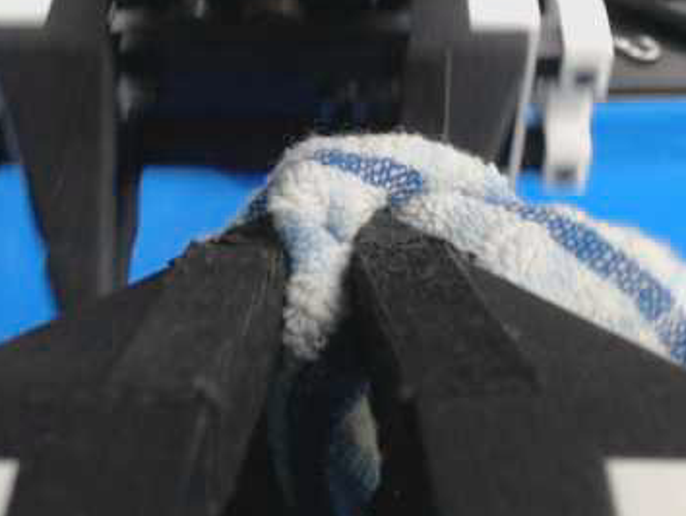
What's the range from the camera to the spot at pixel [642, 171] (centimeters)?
66.7 centimeters.
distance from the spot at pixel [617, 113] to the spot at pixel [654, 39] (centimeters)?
11.2 centimeters.
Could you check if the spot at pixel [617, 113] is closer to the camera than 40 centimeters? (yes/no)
No.
